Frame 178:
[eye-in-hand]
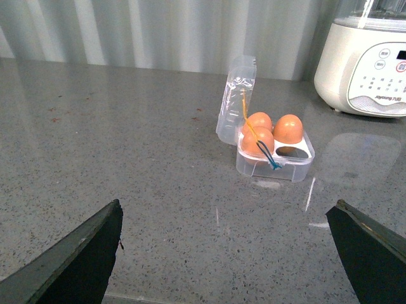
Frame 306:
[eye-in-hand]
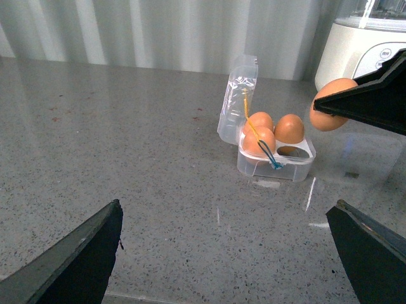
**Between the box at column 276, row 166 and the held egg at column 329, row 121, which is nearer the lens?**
The held egg

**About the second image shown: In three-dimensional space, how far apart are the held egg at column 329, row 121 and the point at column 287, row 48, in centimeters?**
About 55.1 centimetres

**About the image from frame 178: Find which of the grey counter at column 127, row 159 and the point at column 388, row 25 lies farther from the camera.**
The point at column 388, row 25

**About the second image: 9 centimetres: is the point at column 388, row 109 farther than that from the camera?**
Yep

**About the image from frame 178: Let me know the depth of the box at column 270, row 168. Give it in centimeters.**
About 32.4 centimetres

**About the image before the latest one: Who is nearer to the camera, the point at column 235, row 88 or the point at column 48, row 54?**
The point at column 235, row 88

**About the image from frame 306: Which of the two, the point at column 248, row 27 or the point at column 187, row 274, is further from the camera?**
The point at column 248, row 27

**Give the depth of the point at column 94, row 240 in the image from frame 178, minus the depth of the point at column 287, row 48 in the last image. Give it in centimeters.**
-63.9 centimetres

